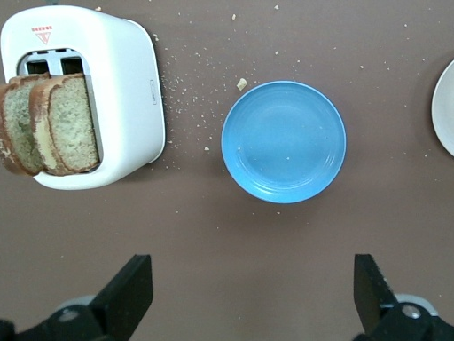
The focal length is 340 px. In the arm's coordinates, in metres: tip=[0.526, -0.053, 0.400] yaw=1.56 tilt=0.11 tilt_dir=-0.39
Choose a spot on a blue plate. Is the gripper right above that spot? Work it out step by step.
Blue plate: at (284, 134)
Spot straight below the gripper: (279, 123)
Gap right in the image ≈ 0.006 m
Gap up in the image ≈ -0.019 m
Image right, in the arm's axes = (cos(yaw), sin(yaw)) = (cos(1.56), sin(1.56)) = (0.011, 1.000)
Image up, in the arm's axes = (-sin(yaw), cos(yaw)) = (-1.000, 0.011)
Move = gap right · image right + gap up · image up = 0.006 · (0.011, 1.000) + (-0.019) · (-1.000, 0.011) = (0.019, 0.006) m
New position = tip + move = (0.526, -0.053) + (0.019, 0.006) = (0.545, -0.047) m
Length of the move = √(0.019² + 0.006²) = 0.01992 m
Lined up (within 0.02 m)? 0.01992 < 0.02, so yes
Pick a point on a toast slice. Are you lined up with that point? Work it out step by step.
Toast slice: at (58, 105)
Spot straight below the gripper: (279, 123)
Gap right in the image ≈ -0.224 m
Gap up in the image ≈ 0.058 m
Image right, in the arm's axes = (cos(yaw), sin(yaw)) = (cos(1.56), sin(1.56)) = (0.011, 1.000)
Image up, in the arm's axes = (-sin(yaw), cos(yaw)) = (-1.000, 0.011)
Move = gap right · image right + gap up · image up = -0.224 · (0.011, 1.000) + 0.058 · (-1.000, 0.011) = (-0.060, -0.223) m
New position = tip + move = (0.526, -0.053) + (-0.060, -0.223) = (0.466, -0.276) m
Length of the move = √((-0.060)² + (-0.223)²) = 0.231 m
Lined up (within 0.02 m)? 0.231 ≥ 0.02, so no
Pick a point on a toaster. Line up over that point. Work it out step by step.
Toaster: at (57, 39)
Spot straight below the gripper: (279, 123)
Gap right in the image ≈ -0.249 m
Gap up in the image ≈ 0.128 m
Image right, in the arm's axes = (cos(yaw), sin(yaw)) = (cos(1.56), sin(1.56)) = (0.011, 1.000)
Image up, in the arm's axes = (-sin(yaw), cos(yaw)) = (-1.000, 0.011)
Move = gap right · image right + gap up · image up = -0.249 · (0.011, 1.000) + 0.128 · (-1.000, 0.011) = (-0.131, -0.248) m
New position = tip + move = (0.526, -0.053) + (-0.131, -0.248) = (0.395, -0.301) m
Length of the move = √((-0.131)² + (-0.248)²) = 0.280 m
Lined up before the move (within 0.02 m)? 0.280 ≥ 0.02, so no
